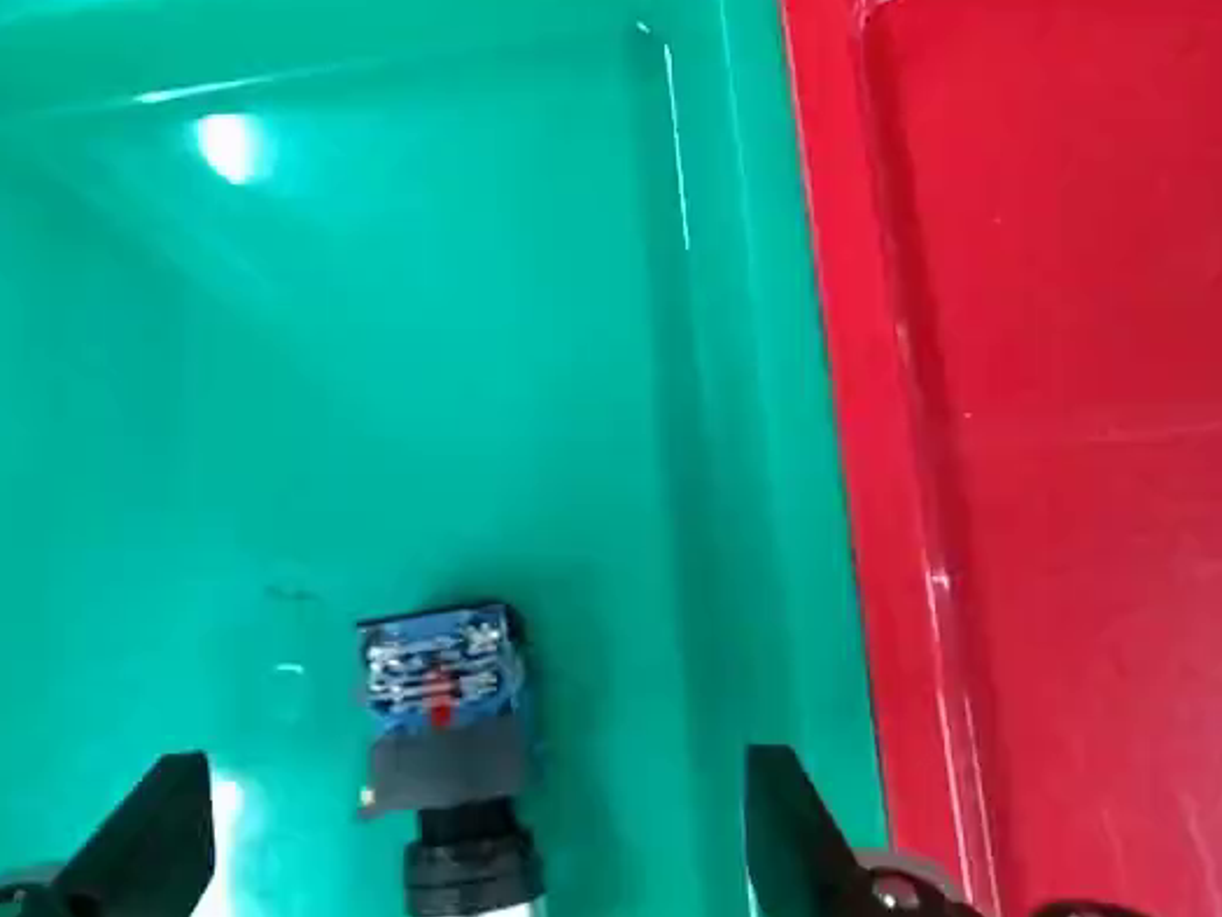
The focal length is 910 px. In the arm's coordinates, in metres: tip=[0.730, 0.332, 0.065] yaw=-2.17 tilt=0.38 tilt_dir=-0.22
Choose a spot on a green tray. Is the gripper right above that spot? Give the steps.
Green tray: at (267, 290)
Where the gripper would land: (517, 741)
Offset right in the picture ≈ -0.073 m
Offset up in the picture ≈ 0.114 m
Picture right, in the arm's axes = (cos(yaw), sin(yaw)) = (cos(-2.17), sin(-2.17)) = (-0.564, -0.826)
Picture up, in the arm's axes = (-sin(yaw), cos(yaw)) = (0.826, -0.564)
Move = offset right · picture right + offset up · picture up = -0.073 · (-0.564, -0.826) + 0.114 · (0.826, -0.564) = (0.135, -0.004) m
Target = tip + move = (0.730, 0.332) + (0.135, -0.004) = (0.865, 0.328) m
Distance to move = √(0.135² + (-0.004)²) = 0.135 m
Lined up (within 0.02 m)? 0.135 ≥ 0.02, so no
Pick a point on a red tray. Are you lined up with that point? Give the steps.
Red tray: at (1038, 57)
Where the gripper would land: (517, 741)
Offset right in the picture ≈ 0.130 m
Offset up in the picture ≈ 0.163 m
Picture right, in the arm's axes = (cos(yaw), sin(yaw)) = (cos(-2.17), sin(-2.17)) = (-0.564, -0.826)
Picture up, in the arm's axes = (-sin(yaw), cos(yaw)) = (0.826, -0.564)
Move = offset right · picture right + offset up · picture up = 0.130 · (-0.564, -0.826) + 0.163 · (0.826, -0.564) = (0.061, -0.199) m
Target = tip + move = (0.730, 0.332) + (0.061, -0.199) = (0.791, 0.133) m
Distance to move = √(0.061² + (-0.199)²) = 0.208 m
Lined up (within 0.02 m)? 0.208 ≥ 0.02, so no
